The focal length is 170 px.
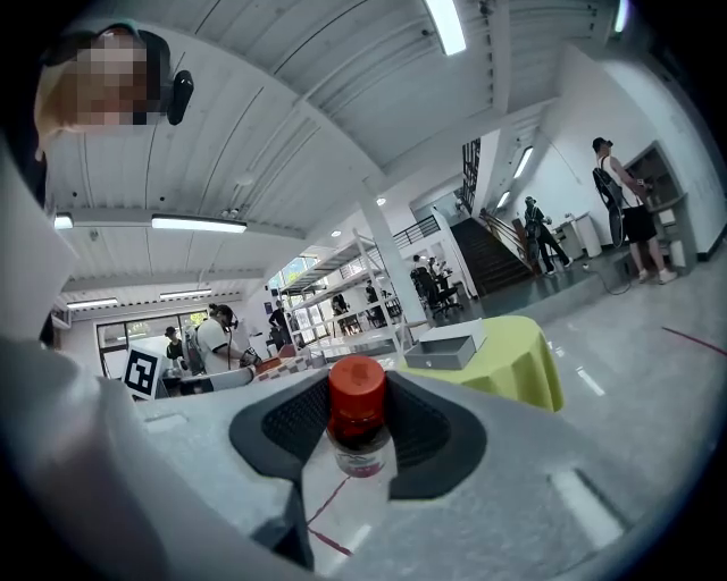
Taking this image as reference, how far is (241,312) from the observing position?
15.902 ft

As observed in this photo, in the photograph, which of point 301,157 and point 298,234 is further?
point 298,234

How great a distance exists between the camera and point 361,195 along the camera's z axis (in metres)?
2.511

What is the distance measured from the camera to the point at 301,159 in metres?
1.695

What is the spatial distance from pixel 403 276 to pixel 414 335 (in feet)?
2.690

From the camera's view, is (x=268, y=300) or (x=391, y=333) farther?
(x=268, y=300)

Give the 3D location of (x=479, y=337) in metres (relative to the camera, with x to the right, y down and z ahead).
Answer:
(0.433, 0.188, 0.540)

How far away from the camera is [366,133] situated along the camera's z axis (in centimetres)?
161.1

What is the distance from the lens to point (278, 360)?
149.1 centimetres

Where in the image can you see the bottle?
(358, 418)

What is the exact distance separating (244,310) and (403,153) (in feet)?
19.416

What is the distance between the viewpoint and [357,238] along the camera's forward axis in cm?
206.7

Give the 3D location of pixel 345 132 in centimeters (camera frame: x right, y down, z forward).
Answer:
(-16.9, -171.9, 153.0)

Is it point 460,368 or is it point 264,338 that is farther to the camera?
point 264,338

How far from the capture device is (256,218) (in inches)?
92.44

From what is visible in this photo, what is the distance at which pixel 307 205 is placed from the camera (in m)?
2.593

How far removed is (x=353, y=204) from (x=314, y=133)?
1298 millimetres

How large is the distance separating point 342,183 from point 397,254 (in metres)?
1.370
